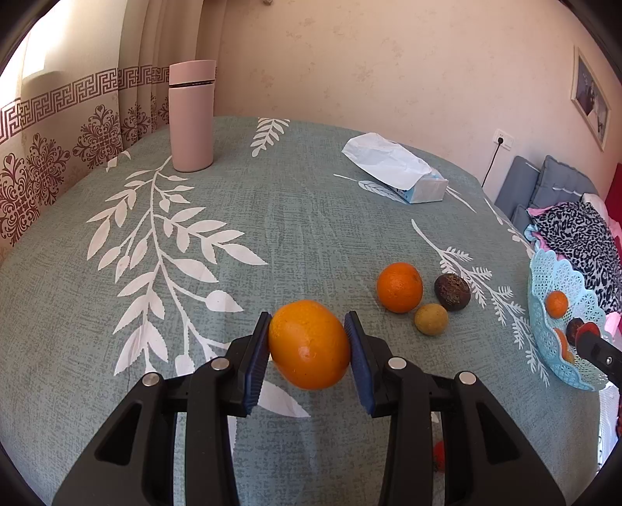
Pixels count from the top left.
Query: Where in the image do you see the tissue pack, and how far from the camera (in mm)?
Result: (x=397, y=167), 295 mm
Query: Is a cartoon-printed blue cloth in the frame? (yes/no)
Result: No.
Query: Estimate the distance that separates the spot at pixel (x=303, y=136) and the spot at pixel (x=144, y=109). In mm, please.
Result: 384 mm.
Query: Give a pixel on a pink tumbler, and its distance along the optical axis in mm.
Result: (x=191, y=115), 244 mm
